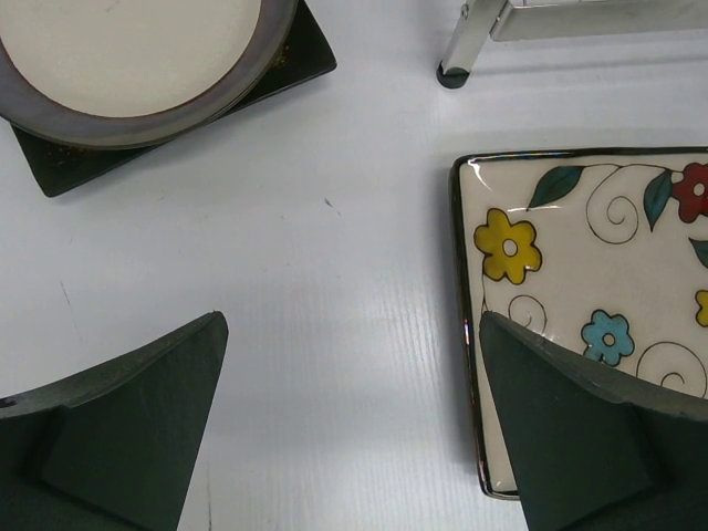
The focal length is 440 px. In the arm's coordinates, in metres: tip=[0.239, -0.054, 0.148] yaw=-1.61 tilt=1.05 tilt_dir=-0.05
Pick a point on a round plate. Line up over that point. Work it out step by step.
Round plate: pixel (38, 115)
Where the gripper would land: (349, 332)
Gap right in the picture ~ -0.187 m
Gap up in the picture ~ 0.128 m
Picture right, in the arm's axes = (cos(yaw), sin(yaw)) = (cos(-1.61), sin(-1.61)) = (-0.039, -0.999)
Picture up, in the arm's axes = (-sin(yaw), cos(yaw)) = (0.999, -0.039)
Move = gap right * picture right + gap up * picture up = -0.187 * (-0.039, -0.999) + 0.128 * (0.999, -0.039) = (0.135, 0.182) m
Goal = tip + move = (0.239, -0.054) + (0.135, 0.182) = (0.374, 0.128) m
Length of the move = sqrt(0.135**2 + 0.182**2) = 0.227 m
Lined up before the move (within 0.02 m)? 0.227 >= 0.02, so no
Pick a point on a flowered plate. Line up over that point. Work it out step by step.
Flowered plate: pixel (583, 243)
Where the gripper would land: (349, 332)
Gap right in the picture ~ 0.154 m
Gap up in the picture ~ 0.057 m
Picture right, in the arm's axes = (cos(yaw), sin(yaw)) = (cos(-1.61), sin(-1.61)) = (-0.039, -0.999)
Picture up, in the arm's axes = (-sin(yaw), cos(yaw)) = (0.999, -0.039)
Move = gap right * picture right + gap up * picture up = 0.154 * (-0.039, -0.999) + 0.057 * (0.999, -0.039) = (0.051, -0.156) m
Goal = tip + move = (0.239, -0.054) + (0.051, -0.156) = (0.290, -0.210) m
Length of the move = sqrt(0.051**2 + (-0.156)**2) = 0.164 m
Lined up before the move (within 0.02 m)? 0.164 >= 0.02, so no
